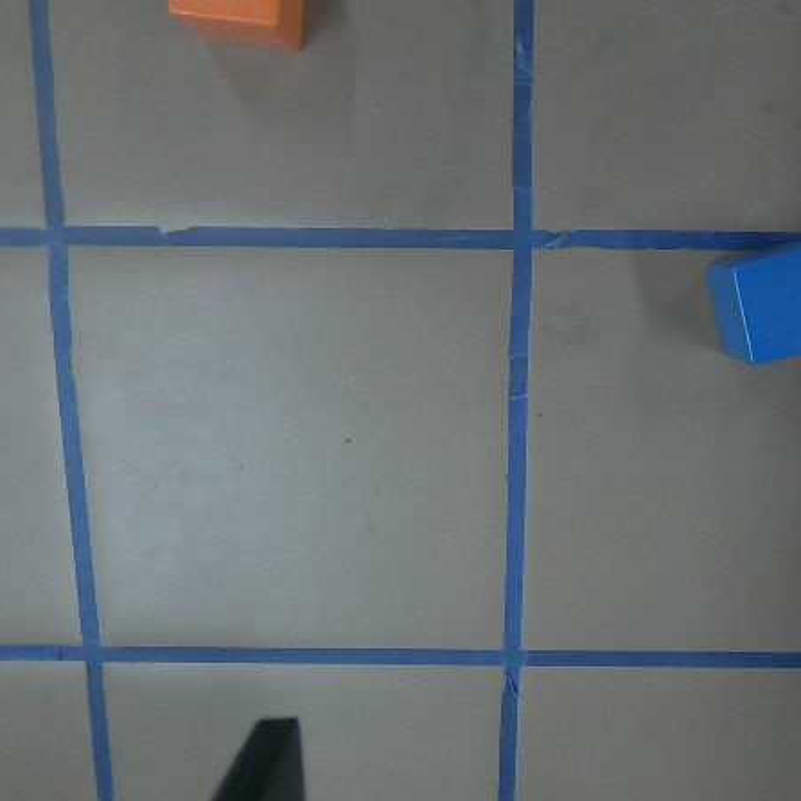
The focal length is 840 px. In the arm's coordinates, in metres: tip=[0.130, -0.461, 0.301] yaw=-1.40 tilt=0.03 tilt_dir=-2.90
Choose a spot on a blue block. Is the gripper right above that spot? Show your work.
Blue block: at (778, 300)
Going straight down, the gripper lands at: (510, 455)
Error right in the image ≈ 0.128 m
Error up in the image ≈ 0.082 m
Image right, in the arm's axes = (cos(yaw), sin(yaw)) = (cos(-1.40), sin(-1.40)) = (0.170, -0.985)
Image up, in the arm's axes = (-sin(yaw), cos(yaw)) = (0.985, 0.170)
Move = error right * image right + error up * image up = 0.128 * (0.170, -0.985) + 0.082 * (0.985, 0.170) = (0.103, -0.112) m
Target = tip + move = (0.130, -0.461) + (0.103, -0.112) = (0.233, -0.573) m
Distance to move = sqrt(0.103^2 + (-0.112)^2) = 0.152 m
Lined up (within 0.02 m)? 0.152 >= 0.02, so no
